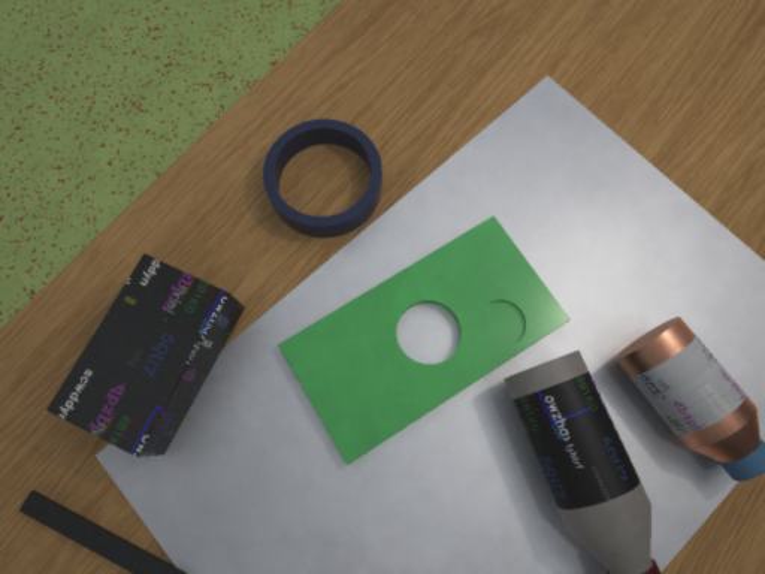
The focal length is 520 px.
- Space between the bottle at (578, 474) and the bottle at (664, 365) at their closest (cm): 2.6 centimeters
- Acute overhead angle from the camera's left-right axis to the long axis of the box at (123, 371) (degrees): 65°
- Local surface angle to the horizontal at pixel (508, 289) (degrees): 0°
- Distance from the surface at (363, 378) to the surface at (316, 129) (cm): 20.0 centimeters
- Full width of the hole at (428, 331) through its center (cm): 4.7 centimeters
